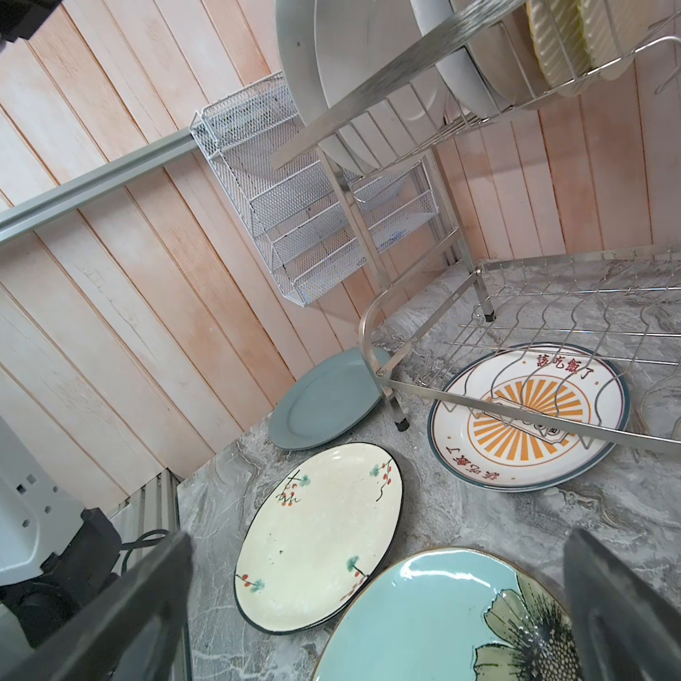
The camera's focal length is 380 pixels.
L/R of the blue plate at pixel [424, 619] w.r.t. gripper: right
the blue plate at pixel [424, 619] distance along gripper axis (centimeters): 11
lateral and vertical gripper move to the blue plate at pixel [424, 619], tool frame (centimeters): 3 right, 22 down
